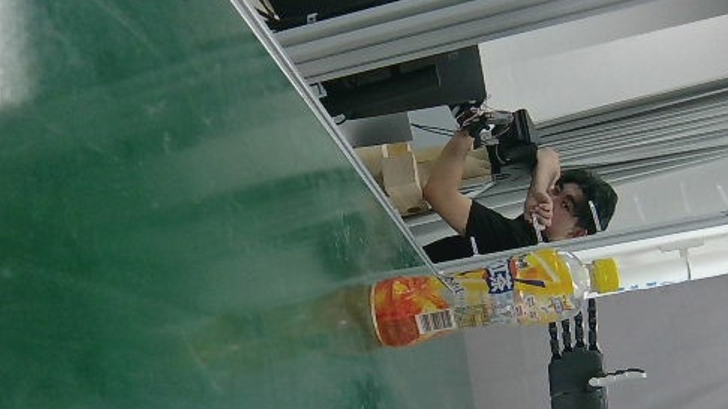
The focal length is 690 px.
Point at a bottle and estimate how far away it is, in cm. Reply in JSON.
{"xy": [429, 313], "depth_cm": 63.0}
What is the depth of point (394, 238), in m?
0.818
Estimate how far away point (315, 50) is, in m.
0.769
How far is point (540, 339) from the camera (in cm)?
174.2
